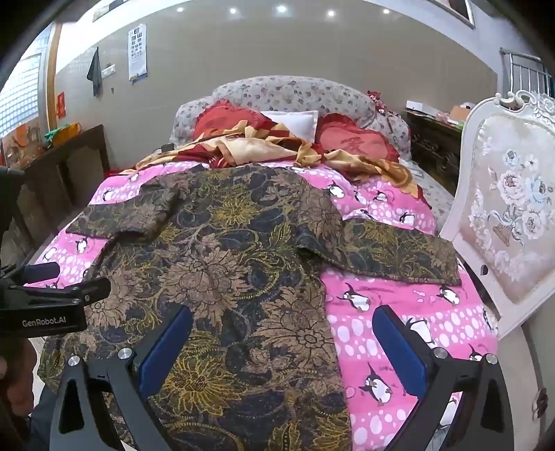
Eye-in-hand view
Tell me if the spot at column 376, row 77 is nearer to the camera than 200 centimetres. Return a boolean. true
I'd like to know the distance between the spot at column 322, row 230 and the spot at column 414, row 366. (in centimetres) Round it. Just about 30 centimetres.
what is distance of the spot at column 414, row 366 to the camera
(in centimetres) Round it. About 6 centimetres from the camera.
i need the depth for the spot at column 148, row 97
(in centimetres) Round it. It's 106 centimetres away.
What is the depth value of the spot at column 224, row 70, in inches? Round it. Around 38 inches.
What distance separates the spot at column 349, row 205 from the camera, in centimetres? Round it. About 44 centimetres.
